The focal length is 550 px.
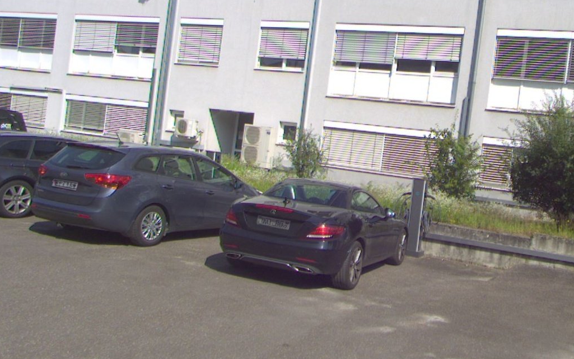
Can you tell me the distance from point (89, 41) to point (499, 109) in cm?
1628

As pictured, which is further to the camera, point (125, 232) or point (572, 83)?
point (572, 83)

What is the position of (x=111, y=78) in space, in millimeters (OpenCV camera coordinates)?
(-6610, -3770, 22860)

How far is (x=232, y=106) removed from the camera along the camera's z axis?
19898 mm

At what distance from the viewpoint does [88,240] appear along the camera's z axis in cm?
907

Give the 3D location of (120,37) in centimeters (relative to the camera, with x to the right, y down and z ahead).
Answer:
(-629, -527, 2287)

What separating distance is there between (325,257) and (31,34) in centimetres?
2616

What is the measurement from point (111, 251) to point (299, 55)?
1197cm

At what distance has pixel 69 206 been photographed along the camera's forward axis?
841cm

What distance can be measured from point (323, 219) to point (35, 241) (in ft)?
14.4

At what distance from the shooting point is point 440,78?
16.4 m

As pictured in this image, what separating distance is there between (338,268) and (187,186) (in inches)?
141

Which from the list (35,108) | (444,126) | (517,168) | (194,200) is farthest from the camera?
(35,108)

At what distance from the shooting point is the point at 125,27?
23041 millimetres

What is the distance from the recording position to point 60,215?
27.5 ft

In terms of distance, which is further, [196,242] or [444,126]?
[444,126]

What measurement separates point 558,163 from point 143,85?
16.1m

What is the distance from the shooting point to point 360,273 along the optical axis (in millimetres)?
7301

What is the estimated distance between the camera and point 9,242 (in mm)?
8223

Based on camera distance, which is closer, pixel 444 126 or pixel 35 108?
pixel 444 126

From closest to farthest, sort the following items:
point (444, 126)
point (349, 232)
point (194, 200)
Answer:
point (349, 232) < point (194, 200) < point (444, 126)

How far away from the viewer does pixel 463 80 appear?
51.9 feet

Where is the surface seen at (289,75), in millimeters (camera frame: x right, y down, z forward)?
(166, -3338, 18771)
